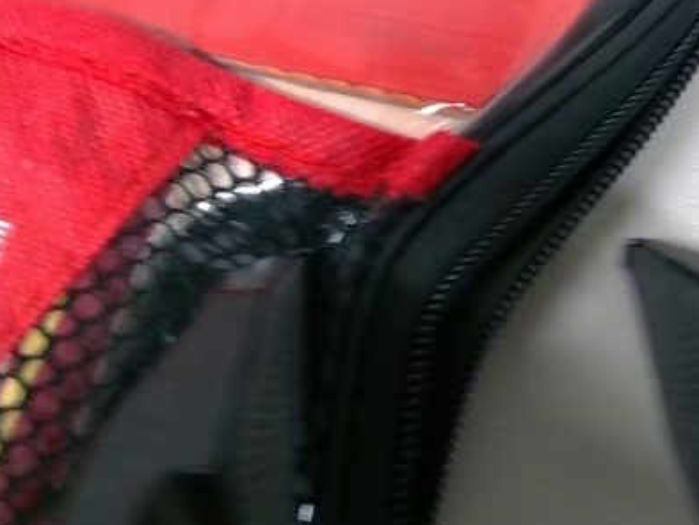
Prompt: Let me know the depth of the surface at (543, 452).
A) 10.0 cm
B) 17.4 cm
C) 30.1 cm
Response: A) 10.0 cm

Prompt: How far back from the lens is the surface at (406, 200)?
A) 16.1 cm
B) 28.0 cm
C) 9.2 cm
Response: C) 9.2 cm

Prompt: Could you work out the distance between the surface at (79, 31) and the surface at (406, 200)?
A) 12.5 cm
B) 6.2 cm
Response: B) 6.2 cm

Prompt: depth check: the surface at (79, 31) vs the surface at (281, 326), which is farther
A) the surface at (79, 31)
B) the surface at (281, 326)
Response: A) the surface at (79, 31)

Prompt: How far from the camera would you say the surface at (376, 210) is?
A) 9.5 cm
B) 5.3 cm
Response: A) 9.5 cm

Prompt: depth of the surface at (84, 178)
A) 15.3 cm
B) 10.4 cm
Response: B) 10.4 cm

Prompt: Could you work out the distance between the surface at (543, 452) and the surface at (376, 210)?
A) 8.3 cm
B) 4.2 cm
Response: B) 4.2 cm

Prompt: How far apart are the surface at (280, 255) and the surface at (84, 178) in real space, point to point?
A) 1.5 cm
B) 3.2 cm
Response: B) 3.2 cm

